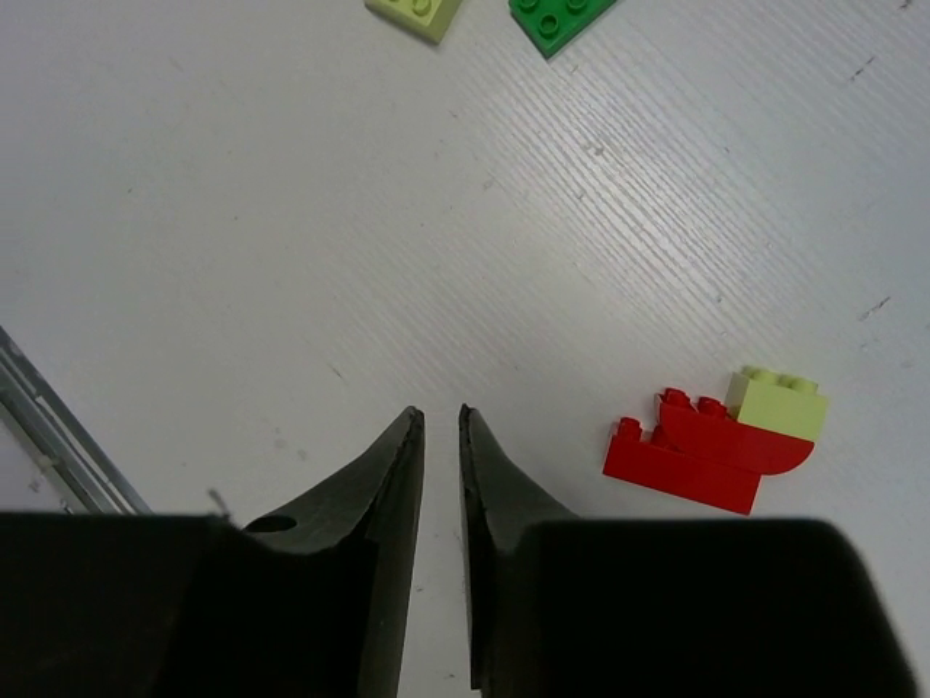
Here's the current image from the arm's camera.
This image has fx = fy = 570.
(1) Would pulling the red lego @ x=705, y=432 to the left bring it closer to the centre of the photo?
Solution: yes
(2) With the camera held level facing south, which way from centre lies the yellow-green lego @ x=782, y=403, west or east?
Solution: west
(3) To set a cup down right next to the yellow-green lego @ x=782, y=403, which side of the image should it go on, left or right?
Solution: right
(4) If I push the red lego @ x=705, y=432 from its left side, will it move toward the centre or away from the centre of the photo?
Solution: away from the centre
